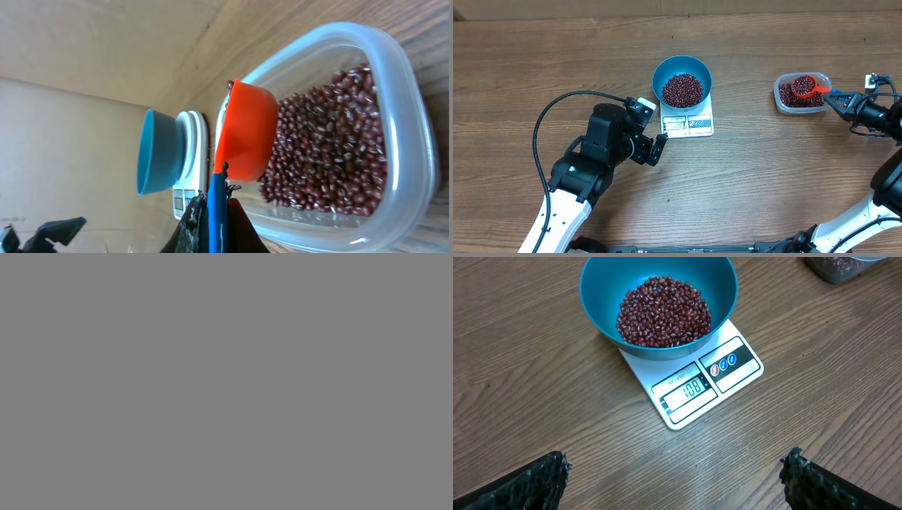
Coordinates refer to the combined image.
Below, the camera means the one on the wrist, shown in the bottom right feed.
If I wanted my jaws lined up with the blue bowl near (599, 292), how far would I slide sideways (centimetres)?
left 9.1 cm

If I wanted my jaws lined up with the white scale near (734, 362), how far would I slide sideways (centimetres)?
right 7.5 cm

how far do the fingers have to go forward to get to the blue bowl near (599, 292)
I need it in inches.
about 8.3 in

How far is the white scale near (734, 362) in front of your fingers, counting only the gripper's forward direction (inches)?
about 8.5 in

